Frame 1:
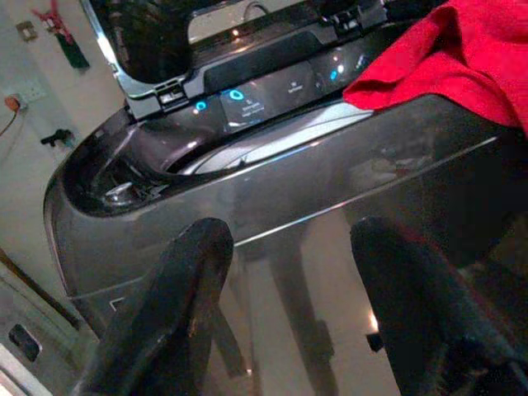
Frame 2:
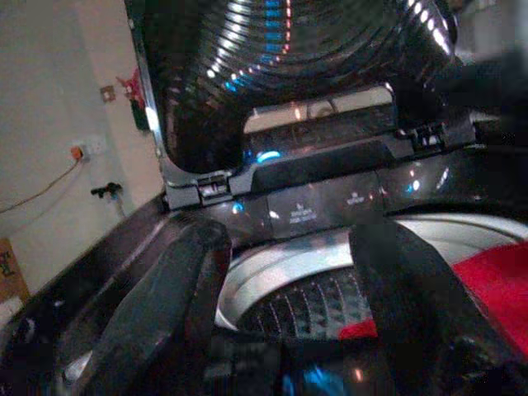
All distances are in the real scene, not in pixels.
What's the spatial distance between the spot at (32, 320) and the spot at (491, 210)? 54.1 centimeters.
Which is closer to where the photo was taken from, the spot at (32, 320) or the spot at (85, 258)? The spot at (32, 320).
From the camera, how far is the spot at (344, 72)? 47.5 centimeters.
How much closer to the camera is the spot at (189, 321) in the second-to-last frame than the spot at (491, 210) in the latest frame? 41.1 centimeters.
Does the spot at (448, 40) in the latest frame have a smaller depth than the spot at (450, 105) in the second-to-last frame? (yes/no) No.
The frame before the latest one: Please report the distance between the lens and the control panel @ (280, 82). 63.4 centimeters.
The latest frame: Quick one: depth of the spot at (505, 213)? 45.5 centimeters.
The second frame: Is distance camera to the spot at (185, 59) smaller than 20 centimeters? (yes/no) No.
